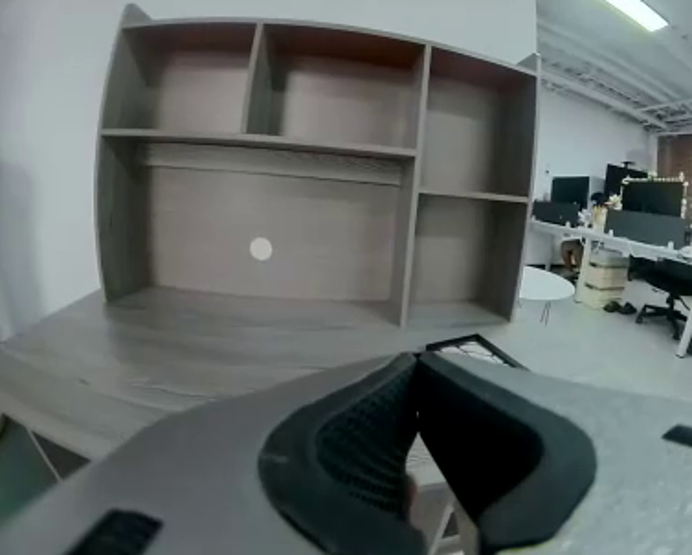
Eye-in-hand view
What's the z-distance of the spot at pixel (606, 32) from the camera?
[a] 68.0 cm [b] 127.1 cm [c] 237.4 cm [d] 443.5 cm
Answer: [b] 127.1 cm
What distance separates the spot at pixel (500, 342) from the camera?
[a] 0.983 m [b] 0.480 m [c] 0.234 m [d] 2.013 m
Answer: [b] 0.480 m
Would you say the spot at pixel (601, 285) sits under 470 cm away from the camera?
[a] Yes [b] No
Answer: [a] Yes
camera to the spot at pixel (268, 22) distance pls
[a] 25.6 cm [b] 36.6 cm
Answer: [b] 36.6 cm
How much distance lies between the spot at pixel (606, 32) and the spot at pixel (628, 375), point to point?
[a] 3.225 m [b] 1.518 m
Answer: [a] 3.225 m
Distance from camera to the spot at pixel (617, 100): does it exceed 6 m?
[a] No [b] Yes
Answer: [a] No
